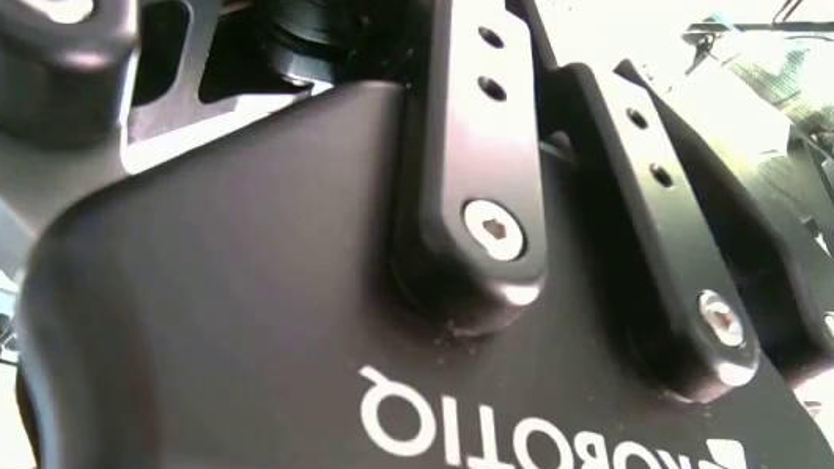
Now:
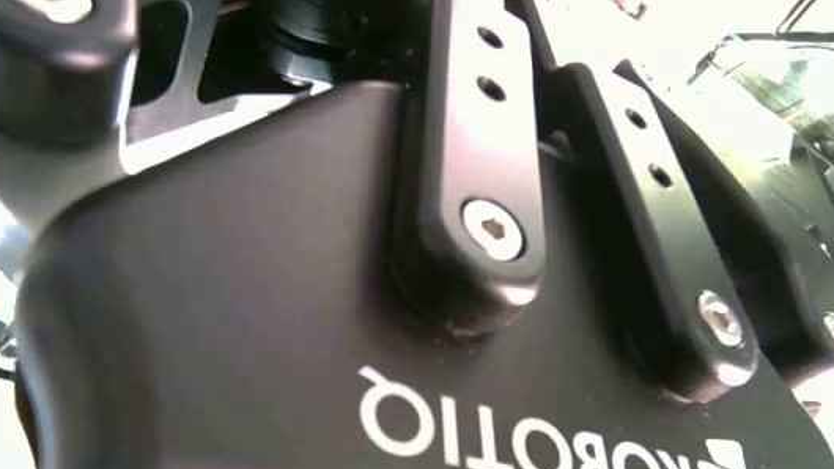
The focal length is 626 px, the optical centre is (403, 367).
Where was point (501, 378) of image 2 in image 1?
moved
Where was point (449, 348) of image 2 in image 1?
moved
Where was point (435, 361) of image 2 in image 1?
moved
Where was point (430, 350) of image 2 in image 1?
moved
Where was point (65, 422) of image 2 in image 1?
on the gripper
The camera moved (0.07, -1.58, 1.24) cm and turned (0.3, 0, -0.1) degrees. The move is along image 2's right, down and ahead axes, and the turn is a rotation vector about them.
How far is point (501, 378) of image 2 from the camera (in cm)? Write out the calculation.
In image 1: it moved, so can't triangulate
Depth by eye: about 8.3 cm
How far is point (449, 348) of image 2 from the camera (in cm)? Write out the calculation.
In image 1: it moved, so can't triangulate
Depth by eye: about 8.2 cm
